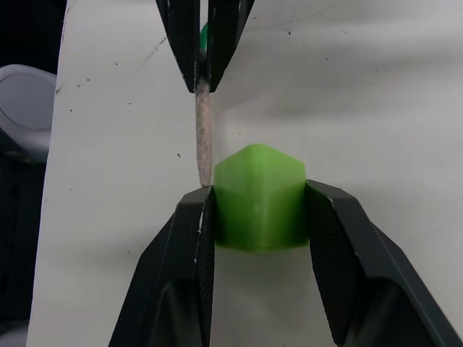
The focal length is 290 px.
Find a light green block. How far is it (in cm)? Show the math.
Position in the image: (259, 182)
Opposite edges: (257, 144), (262, 250)
Size in the image = sqrt((262 - 257)^2 + (250 - 144)^2) = 106 px
Physical size ≈ 3.0 cm
Distance from the camera = focal length * physical size / size in the image = 290 * 3.0 / 106 = 8.2 cm
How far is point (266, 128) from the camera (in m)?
0.108
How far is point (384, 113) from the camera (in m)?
0.106
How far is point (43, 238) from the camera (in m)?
0.102
